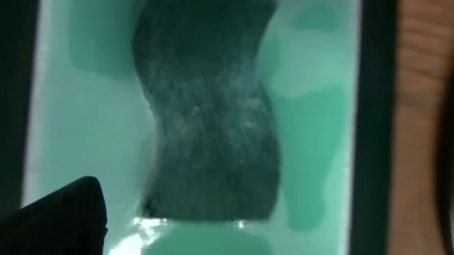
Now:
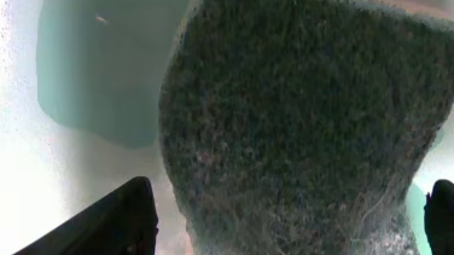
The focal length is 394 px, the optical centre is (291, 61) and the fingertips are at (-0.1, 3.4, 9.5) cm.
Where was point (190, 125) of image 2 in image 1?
[142, 55]
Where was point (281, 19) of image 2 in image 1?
[176, 2]
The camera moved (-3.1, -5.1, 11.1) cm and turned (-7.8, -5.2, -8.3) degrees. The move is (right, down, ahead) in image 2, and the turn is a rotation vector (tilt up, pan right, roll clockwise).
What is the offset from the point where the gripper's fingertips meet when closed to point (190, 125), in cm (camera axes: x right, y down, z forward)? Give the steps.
In image 1: (142, 55)
Lens distortion: small
With the camera's turn undone = (142, 55) rotated by (7.8, 5.2, 8.3) degrees = (186, -17)
Shift in y = -17 - 125 = -142 px
Pixels from centre = -17 - 61 = -78 px
Depth = (focal length · move down - pixels from centre · move ahead) / shift = (394 · (-5.1) - (-78) · 11.1) / (-142) = (-2009.4 - (-865.8)) / (-142) = -1143.6 / (-142) = 8.1 cm
Right of the camera = (x - centre x) · depth / focal length = (190 - 291) · 8.1 / 394 = -2.1 cm
Down from the camera = (y - centre y) · depth / focal length = (125 - 61) · 8.1 / 394 = 1.3 cm
Offset = (right, down, depth) - fingertips = (-2.1, 1.3, 8.1) - (-0.1, 3.4, 9.5) = (-2.0, -2.1, -1.4) cm
If I closed now, would that point be between the fingertips? no
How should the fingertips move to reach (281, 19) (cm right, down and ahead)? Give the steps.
In image 1: (176, 2)
Lens distortion: small
With the camera's turn undone = (176, 2) rotated by (7.8, 5.2, 8.3) degrees = (224, -66)
Shift in y = -66 - 19 = -85 px
Pixels from centre = -66 - 61 = -127 px
Depth = (focal length · move down - pixels from centre · move ahead) / shift = (394 · (-5.1) - (-127) · 11.1) / (-85) = (-2009.4 - (-1409.7)) / (-85) = -599.7 / (-85) = 7.1 cm
Right of the camera = (x - centre x) · depth / focal length = (281 - 291) · 7.1 / 394 = -0.2 cm
Down from the camera = (y - centre y) · depth / focal length = (19 - 61) · 7.1 / 394 = -0.8 cm
Offset = (right, down, depth) - fingertips = (-0.2, -0.8, 7.1) - (-0.1, 3.4, 9.5) = (-0.1, -4.2, -2.4) cm
If I closed now, would that point be between the fingertips? no
